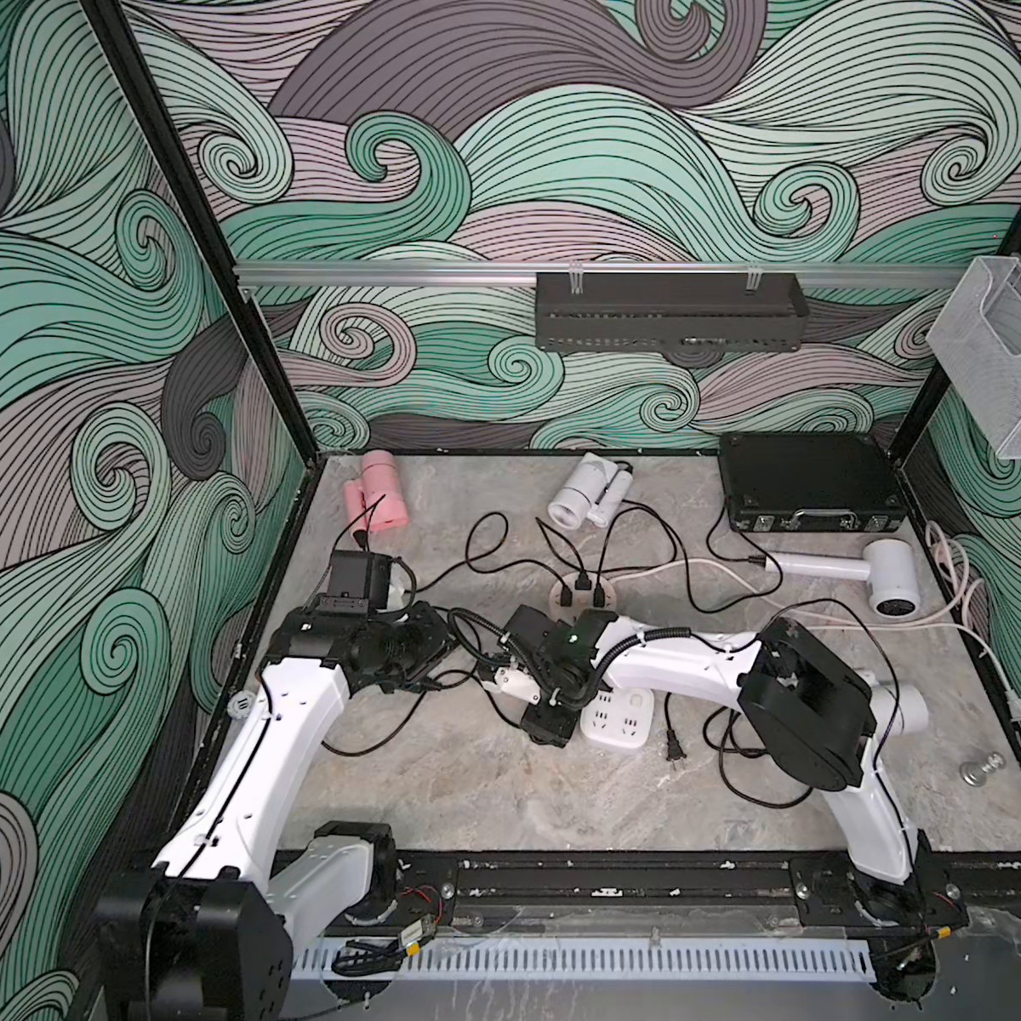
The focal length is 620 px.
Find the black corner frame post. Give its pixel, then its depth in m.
(918, 426), 1.192 m
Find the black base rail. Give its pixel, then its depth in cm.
(741, 892), 75.9 cm
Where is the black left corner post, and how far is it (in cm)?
(251, 316), 101.5 cm
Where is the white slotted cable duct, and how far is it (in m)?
(527, 961), 0.709 m
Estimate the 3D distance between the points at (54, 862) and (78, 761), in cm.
10.1
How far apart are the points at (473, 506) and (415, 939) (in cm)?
66.7
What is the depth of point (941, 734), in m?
0.876
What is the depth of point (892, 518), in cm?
107.4
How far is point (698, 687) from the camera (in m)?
0.562
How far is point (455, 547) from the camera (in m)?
1.093
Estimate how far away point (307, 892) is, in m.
0.523
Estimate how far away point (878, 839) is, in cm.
58.9
